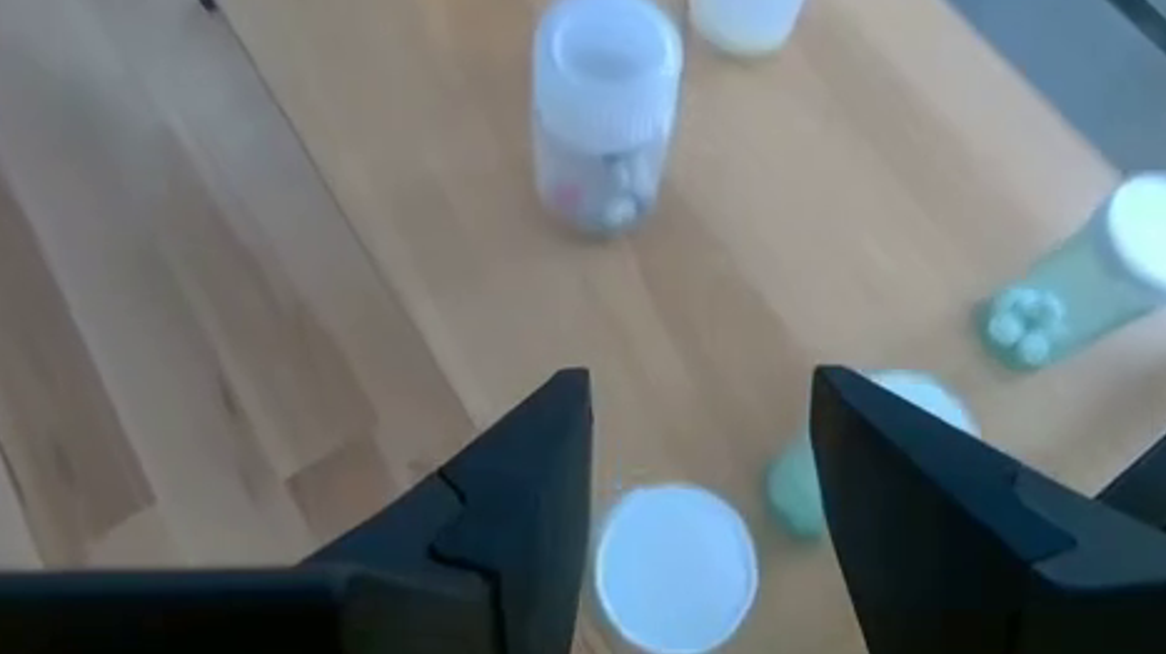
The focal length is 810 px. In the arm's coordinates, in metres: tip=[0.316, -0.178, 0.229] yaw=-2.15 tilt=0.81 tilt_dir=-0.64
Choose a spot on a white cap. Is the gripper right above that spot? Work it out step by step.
White cap: pixel (675, 557)
Spot straight below the gripper: (658, 507)
Gap right in the image ~ -0.003 m
Gap up in the image ~ -0.017 m
Image right, in the arm's axes = (cos(yaw), sin(yaw)) = (cos(-2.15), sin(-2.15)) = (-0.547, -0.837)
Image up, in the arm's axes = (-sin(yaw), cos(yaw)) = (0.837, -0.547)
Move = gap right * image right + gap up * image up = -0.003 * (-0.547, -0.837) + (-0.017) * (0.837, -0.547) = (-0.013, 0.012) m
Target = tip + move = (0.316, -0.178) + (-0.013, 0.012) = (0.303, -0.166) m
Distance to move = sqrt((-0.013)**2 + 0.012**2) = 0.018 m
Lined up (within 0.02 m)? 0.018 < 0.02, so yes
